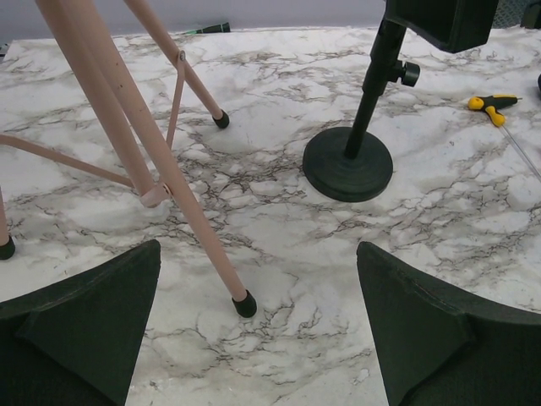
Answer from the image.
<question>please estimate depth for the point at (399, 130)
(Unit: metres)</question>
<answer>0.460 metres</answer>
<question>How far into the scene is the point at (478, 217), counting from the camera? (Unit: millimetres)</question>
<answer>389 millimetres</answer>
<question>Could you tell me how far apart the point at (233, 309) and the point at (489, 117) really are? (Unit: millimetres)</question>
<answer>454 millimetres</answer>
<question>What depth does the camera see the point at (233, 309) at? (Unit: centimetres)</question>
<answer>32.1 centimetres</answer>
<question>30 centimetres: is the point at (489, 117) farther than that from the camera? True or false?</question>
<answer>True</answer>
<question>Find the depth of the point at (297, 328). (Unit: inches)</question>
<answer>12.4 inches</answer>
